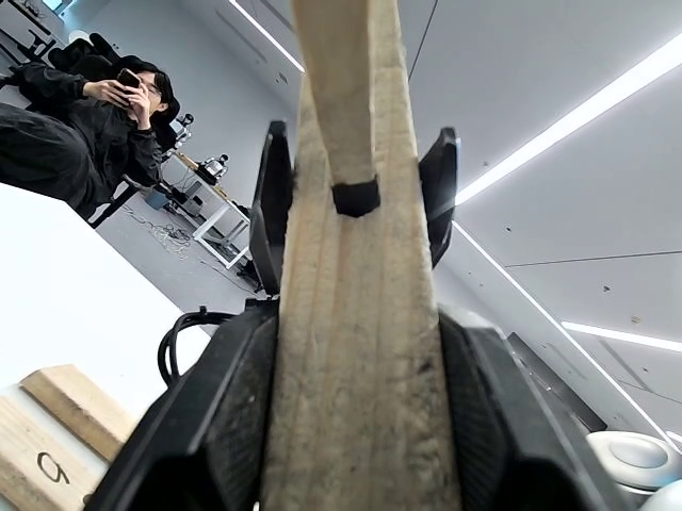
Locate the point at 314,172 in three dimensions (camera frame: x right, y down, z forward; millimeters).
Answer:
(-12, -34, 103)

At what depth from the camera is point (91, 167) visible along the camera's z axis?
3.551 ft

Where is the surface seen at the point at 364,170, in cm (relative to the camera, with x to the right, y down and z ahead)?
(0.4, -2.9, 8.4)

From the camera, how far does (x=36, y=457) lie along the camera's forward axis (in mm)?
205

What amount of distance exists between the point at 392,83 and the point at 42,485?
29.3 centimetres

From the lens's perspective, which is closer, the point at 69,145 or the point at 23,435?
the point at 23,435

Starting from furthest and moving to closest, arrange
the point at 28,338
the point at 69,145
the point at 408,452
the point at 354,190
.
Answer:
1. the point at 69,145
2. the point at 28,338
3. the point at 354,190
4. the point at 408,452

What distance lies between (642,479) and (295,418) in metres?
0.309

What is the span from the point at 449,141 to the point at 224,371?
89mm

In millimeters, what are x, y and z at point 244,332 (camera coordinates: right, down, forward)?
(-24, 12, 73)

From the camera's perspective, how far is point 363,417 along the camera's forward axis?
70 millimetres

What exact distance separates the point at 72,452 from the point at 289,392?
10.19 inches

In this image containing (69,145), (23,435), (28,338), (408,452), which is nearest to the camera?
(408,452)

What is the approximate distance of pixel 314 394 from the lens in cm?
7.3

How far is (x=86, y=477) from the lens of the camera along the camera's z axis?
0.722ft

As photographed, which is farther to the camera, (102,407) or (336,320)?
(102,407)

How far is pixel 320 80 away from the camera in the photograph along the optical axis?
0.065 m

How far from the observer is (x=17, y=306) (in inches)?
12.90

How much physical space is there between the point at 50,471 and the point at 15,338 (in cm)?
16.4

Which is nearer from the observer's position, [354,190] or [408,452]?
[408,452]

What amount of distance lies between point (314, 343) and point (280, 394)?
0.54 inches

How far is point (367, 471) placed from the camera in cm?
6.6

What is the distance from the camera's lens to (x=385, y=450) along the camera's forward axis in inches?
2.64
